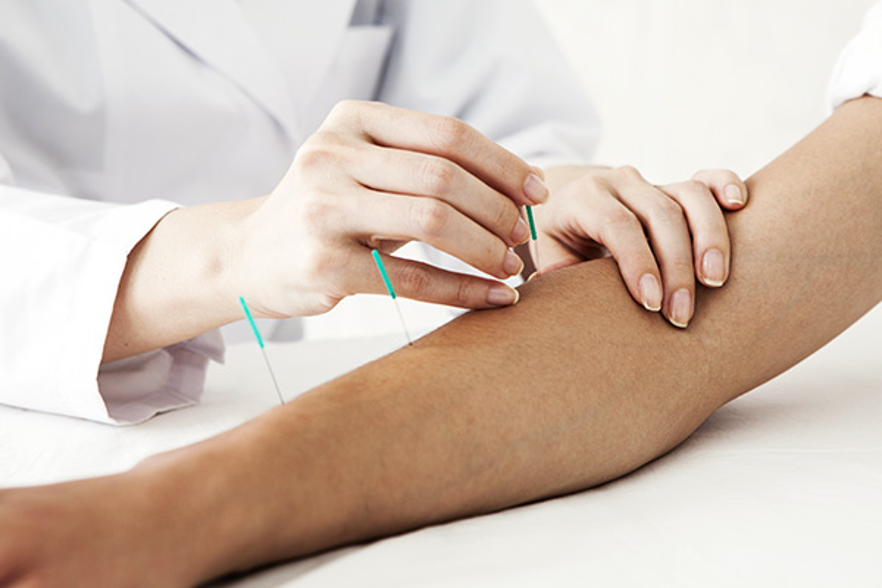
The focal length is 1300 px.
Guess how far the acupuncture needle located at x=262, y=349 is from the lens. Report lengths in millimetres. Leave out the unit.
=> 526
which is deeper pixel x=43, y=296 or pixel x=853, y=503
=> pixel x=43, y=296
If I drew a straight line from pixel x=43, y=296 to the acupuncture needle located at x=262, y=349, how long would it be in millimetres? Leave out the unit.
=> 93
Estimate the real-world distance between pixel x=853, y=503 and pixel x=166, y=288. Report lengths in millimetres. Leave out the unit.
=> 273
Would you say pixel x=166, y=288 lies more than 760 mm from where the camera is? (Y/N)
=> N
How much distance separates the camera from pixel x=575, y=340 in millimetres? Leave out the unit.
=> 471
